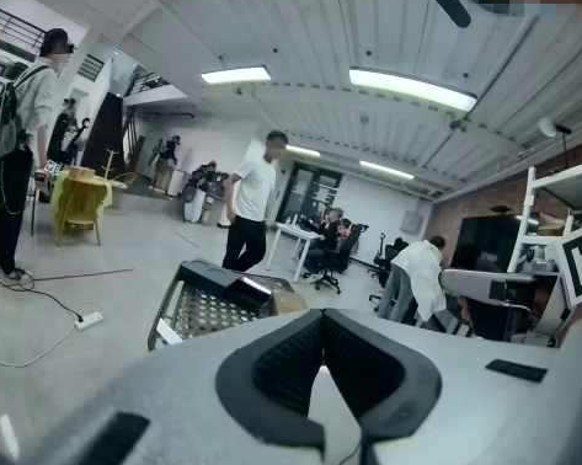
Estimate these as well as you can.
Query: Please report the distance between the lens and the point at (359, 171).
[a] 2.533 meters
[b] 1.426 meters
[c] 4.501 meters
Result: c
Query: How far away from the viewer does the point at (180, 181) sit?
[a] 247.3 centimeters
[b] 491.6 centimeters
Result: b
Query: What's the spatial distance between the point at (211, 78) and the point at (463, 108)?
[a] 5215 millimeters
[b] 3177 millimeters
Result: b
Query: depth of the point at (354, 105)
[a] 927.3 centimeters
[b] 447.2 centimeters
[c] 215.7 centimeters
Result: c
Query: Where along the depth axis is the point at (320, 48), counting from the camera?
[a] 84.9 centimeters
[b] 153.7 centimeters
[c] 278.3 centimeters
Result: b
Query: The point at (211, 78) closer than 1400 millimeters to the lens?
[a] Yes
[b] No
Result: b
